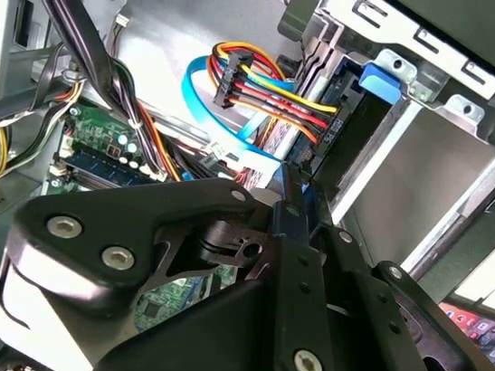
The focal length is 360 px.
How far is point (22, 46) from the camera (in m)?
0.267
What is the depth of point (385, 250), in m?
0.240
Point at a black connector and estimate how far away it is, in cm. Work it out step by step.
Pixel: (239, 59)
Opposite edges: (223, 108), (243, 52)
Apparent span = sqrt((243 - 223)**2 + (108 - 52)**2) = 59 px
Real span ~ 2.4 cm
Depth = focal length * real span / apparent span = 360 * 2.4 / 59 = 14.6 cm
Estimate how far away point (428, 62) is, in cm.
14.0
